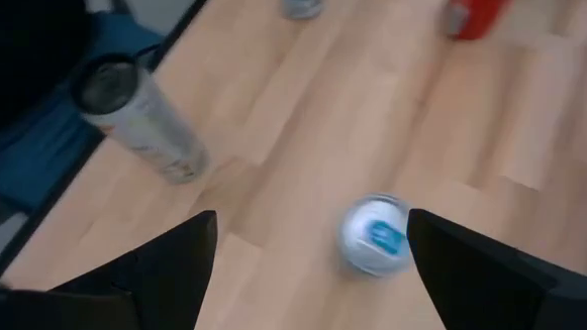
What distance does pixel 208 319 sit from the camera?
31.6 cm

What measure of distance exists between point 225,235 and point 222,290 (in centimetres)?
5.4

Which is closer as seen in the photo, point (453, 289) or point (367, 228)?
point (453, 289)

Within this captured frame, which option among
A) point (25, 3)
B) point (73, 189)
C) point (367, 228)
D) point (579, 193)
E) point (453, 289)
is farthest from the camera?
point (25, 3)

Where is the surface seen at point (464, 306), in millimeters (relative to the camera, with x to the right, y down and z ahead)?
(41, 34, 79)

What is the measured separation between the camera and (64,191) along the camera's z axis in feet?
1.22

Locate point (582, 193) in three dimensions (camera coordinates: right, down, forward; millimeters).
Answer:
(295, 29, 338)

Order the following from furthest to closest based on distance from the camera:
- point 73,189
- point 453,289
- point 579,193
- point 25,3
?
point 25,3
point 73,189
point 579,193
point 453,289

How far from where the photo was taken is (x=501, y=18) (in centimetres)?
42.0

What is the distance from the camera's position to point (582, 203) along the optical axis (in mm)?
334

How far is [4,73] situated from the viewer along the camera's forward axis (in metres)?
0.46

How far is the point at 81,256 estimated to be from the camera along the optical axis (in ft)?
1.13

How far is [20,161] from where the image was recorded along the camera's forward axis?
47.8 centimetres

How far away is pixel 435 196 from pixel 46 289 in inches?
16.56

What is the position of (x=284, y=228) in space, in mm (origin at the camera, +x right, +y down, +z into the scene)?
(-10, 67, 343)

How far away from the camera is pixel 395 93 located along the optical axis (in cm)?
39.1

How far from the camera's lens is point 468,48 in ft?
1.33

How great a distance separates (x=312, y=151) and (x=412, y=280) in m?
0.17

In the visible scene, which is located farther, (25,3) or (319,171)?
(25,3)

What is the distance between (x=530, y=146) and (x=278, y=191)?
0.914 feet

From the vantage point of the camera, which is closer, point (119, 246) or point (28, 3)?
point (119, 246)

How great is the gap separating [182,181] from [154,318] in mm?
311

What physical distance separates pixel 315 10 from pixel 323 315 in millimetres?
364
